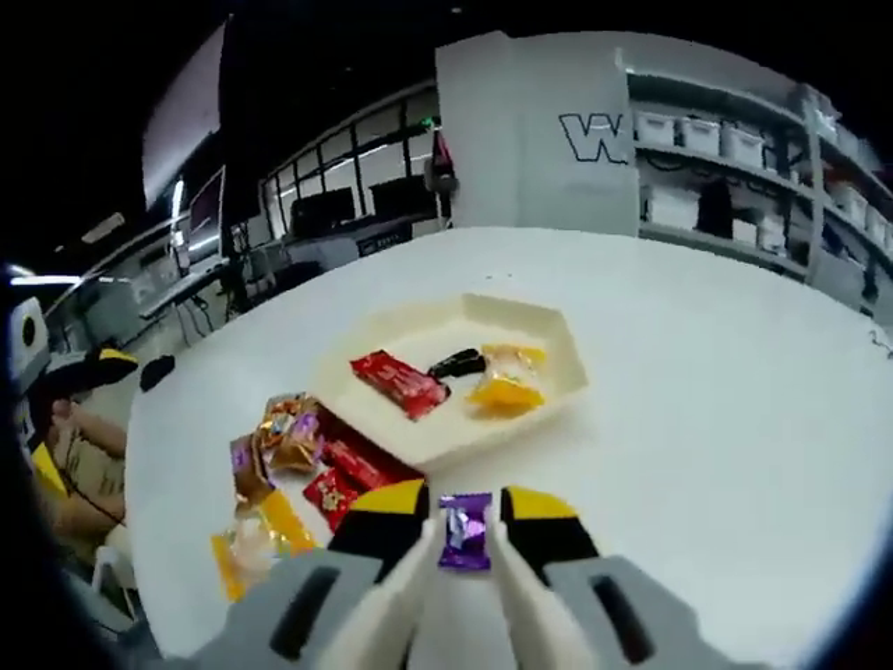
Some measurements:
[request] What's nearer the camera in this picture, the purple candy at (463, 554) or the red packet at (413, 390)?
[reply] purple candy
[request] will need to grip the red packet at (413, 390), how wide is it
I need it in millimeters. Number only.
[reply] 30
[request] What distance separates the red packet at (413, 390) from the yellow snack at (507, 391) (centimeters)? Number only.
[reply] 6.7
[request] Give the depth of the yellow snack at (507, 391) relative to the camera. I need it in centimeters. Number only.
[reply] 19.3
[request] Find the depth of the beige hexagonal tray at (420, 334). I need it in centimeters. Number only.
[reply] 30.9
